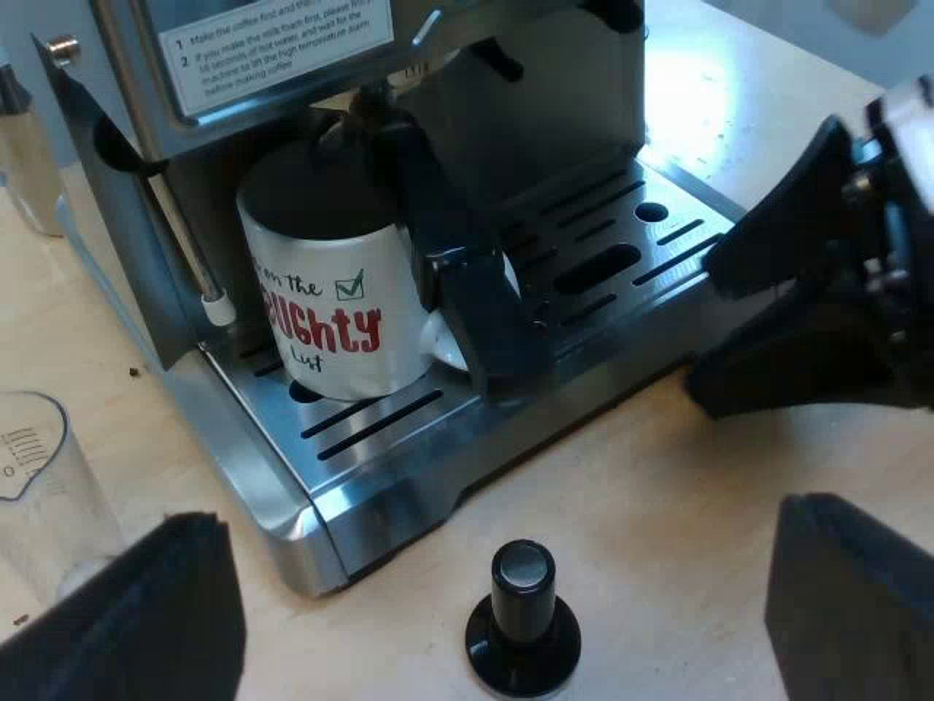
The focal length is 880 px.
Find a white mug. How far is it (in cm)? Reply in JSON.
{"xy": [324, 300], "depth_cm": 35.9}
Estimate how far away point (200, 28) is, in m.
0.233
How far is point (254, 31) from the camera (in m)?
0.242
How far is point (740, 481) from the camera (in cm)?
44.3
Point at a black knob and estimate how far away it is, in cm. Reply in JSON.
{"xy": [523, 619], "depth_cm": 34.2}
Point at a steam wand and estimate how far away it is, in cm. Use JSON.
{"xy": [197, 256], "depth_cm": 38.6}
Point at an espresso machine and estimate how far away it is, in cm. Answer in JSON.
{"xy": [278, 59], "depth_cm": 25.1}
